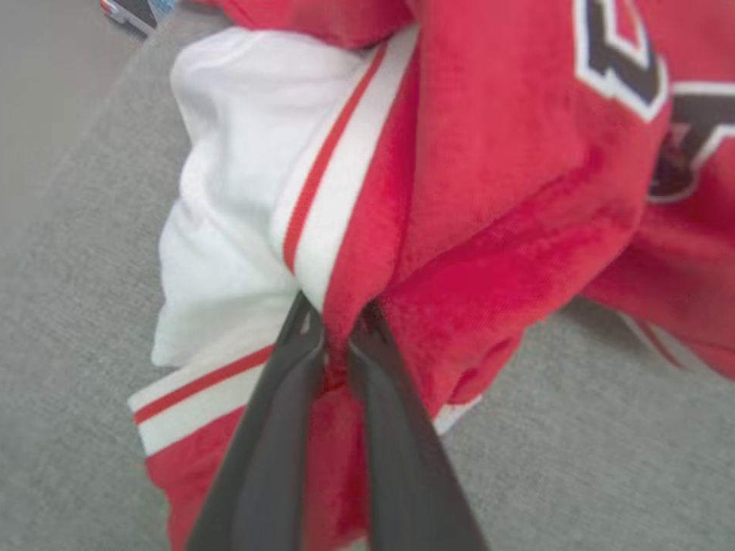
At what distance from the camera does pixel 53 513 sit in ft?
0.385

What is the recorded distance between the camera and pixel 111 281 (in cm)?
14.1

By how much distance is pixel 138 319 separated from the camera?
0.137 meters

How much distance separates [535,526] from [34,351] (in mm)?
195

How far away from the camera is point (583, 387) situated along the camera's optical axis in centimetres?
14.4

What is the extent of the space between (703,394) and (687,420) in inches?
0.48

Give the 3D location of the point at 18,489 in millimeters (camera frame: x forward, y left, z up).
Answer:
(119, 126, -79)

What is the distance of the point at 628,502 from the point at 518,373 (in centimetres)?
5.5

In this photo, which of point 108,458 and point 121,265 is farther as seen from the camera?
point 121,265

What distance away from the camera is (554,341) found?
14.7cm

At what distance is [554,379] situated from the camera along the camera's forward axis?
0.472 feet

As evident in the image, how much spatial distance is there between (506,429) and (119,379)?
0.141 metres

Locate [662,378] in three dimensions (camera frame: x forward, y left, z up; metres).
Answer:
(0.148, -0.108, -0.038)

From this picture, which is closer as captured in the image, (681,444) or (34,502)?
(34,502)

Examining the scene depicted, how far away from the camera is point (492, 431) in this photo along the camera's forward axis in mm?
137

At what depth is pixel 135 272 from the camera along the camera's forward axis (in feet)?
0.466

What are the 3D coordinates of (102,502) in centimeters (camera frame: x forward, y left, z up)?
(11.9, 9.2, -8.0)

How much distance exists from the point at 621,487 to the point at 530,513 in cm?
3.4

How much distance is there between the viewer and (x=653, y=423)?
0.144 meters

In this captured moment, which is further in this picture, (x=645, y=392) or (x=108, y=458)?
(x=645, y=392)

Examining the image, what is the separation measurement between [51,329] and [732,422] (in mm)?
262
